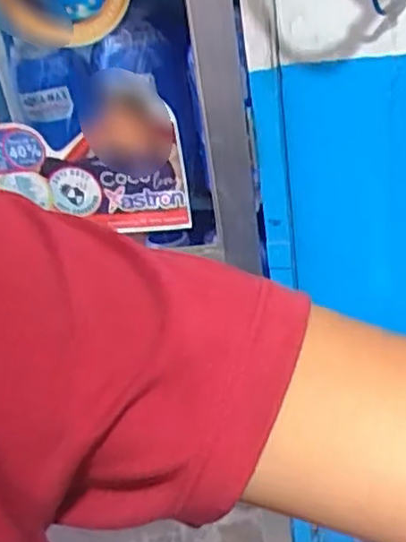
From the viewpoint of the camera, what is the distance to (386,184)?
2.796 feet

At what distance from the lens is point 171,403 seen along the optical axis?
212mm

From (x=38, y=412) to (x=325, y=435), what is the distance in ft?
0.299

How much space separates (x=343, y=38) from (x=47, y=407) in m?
0.671

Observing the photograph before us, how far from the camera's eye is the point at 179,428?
0.211 meters

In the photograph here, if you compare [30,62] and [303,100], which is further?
[30,62]

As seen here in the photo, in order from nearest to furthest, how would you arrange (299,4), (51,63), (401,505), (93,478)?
(401,505) < (93,478) < (299,4) < (51,63)

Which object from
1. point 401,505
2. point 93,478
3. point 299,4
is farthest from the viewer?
point 299,4

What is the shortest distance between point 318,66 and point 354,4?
76 millimetres

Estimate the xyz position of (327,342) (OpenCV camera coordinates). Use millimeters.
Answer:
(41, 23, 223)

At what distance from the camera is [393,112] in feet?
2.676

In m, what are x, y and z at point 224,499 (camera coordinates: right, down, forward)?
(0.007, 0.075, 0.223)

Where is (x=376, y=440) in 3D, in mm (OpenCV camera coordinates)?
(50, 49, 196)

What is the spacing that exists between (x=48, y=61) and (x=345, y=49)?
41.09 inches

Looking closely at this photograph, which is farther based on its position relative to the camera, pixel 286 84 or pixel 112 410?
pixel 286 84

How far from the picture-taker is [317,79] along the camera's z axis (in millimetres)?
813

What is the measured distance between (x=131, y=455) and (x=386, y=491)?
8.4 cm

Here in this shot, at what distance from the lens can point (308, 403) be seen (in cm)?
20.6

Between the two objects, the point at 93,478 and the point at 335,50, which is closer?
the point at 93,478

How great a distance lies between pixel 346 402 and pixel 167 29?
5.043 ft

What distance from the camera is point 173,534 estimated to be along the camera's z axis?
1.927 m

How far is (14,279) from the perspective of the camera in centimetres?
22.9

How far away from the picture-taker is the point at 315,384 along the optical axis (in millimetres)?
209
